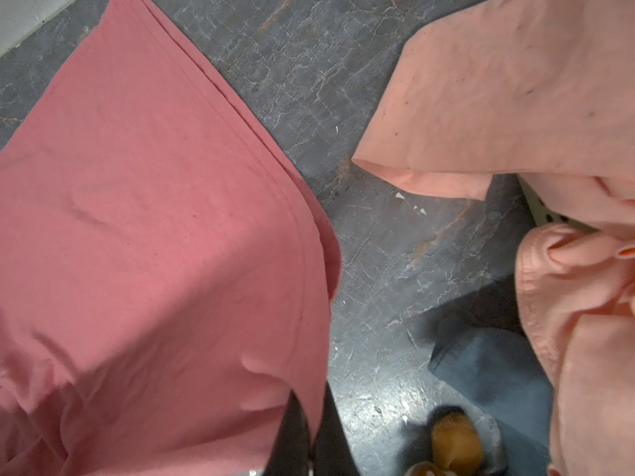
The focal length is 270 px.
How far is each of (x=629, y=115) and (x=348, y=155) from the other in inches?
6.93

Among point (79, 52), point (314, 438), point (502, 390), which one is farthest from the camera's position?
point (79, 52)

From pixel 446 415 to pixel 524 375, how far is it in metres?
0.091

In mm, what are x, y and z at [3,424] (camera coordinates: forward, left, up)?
(298, 362, -201)

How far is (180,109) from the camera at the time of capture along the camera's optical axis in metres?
0.287

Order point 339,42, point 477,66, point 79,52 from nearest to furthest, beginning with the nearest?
1. point 477,66
2. point 339,42
3. point 79,52

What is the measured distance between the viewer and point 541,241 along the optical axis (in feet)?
0.534

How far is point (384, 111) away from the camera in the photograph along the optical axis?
0.789 ft

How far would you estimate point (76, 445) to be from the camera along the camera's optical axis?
264 mm

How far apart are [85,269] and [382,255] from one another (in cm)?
32.9

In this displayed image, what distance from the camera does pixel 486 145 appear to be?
0.558 ft

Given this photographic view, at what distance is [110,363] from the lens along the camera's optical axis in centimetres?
28.4

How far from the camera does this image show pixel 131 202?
29.2 centimetres

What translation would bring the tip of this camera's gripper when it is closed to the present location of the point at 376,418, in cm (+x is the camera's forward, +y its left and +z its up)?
(14.8, -5.6, -10.3)

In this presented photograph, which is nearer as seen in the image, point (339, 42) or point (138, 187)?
point (339, 42)

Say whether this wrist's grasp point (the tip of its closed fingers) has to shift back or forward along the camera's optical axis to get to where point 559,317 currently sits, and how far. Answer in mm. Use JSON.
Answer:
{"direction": "forward", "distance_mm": 53}

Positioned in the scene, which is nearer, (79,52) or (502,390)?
(502,390)

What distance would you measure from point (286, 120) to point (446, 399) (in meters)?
0.284

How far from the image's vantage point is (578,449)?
0.137 m

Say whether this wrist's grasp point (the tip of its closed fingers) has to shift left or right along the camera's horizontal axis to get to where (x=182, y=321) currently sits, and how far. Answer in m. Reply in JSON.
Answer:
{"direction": "left", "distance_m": 0.133}

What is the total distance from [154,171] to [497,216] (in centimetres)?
34.2

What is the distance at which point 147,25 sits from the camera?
0.301 metres

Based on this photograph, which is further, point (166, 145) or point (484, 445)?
point (166, 145)

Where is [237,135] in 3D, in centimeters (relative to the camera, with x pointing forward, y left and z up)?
(27.5, 8.3, 10.0)

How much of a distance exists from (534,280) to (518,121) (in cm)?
9.0

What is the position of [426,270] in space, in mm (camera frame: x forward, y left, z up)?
(240, -97, -28)

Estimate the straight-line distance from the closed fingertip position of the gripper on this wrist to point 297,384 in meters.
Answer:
0.010
